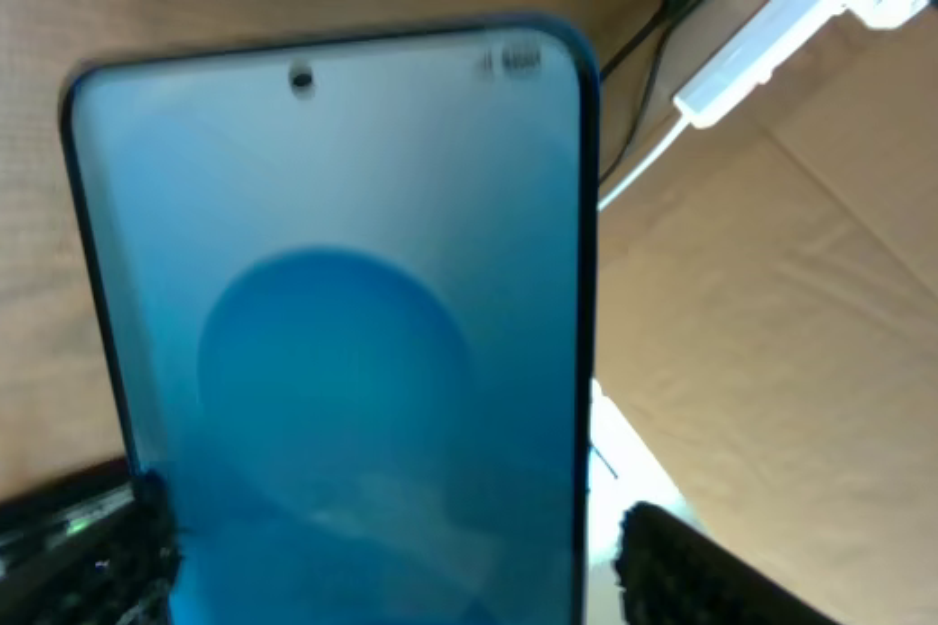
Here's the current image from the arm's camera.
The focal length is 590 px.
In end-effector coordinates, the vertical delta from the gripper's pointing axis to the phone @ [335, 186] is 5 centimetres up.
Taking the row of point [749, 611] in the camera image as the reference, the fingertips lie above it.
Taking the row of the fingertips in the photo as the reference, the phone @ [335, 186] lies above it.
